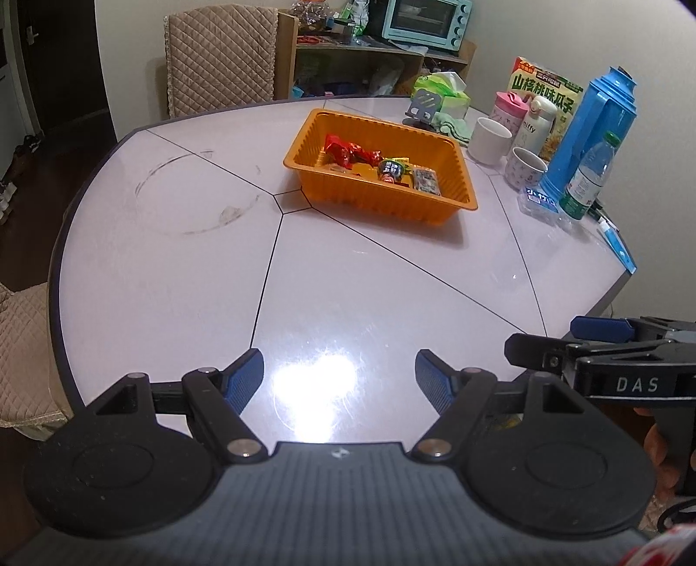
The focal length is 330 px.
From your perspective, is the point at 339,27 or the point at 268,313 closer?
the point at 268,313

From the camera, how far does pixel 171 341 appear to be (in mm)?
313

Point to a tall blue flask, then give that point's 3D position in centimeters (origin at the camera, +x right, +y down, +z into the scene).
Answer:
(592, 131), at (49.4, -28.2, 44.4)

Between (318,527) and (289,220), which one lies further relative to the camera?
(289,220)

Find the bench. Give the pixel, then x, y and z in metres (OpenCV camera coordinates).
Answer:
(174,283), at (-0.200, 0.010, 0.357)

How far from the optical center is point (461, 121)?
707 mm

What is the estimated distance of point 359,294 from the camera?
0.39 metres

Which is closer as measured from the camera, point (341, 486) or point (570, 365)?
point (341, 486)

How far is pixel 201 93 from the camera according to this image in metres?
1.04

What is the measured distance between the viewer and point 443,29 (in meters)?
1.15

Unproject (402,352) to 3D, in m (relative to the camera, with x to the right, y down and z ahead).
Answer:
(0.069, 0.085, 0.347)

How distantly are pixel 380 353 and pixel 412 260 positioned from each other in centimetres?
14.9

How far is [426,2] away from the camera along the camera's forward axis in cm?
101.8

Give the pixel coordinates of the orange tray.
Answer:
[453,192]

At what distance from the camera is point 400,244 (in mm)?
450

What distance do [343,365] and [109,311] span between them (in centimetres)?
28.6

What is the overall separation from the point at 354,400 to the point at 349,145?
421 millimetres

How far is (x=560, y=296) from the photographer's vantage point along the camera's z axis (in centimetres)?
43.6

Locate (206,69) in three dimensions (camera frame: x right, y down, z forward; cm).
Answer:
(-50.9, -78.5, 97.6)

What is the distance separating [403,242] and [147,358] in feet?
1.19
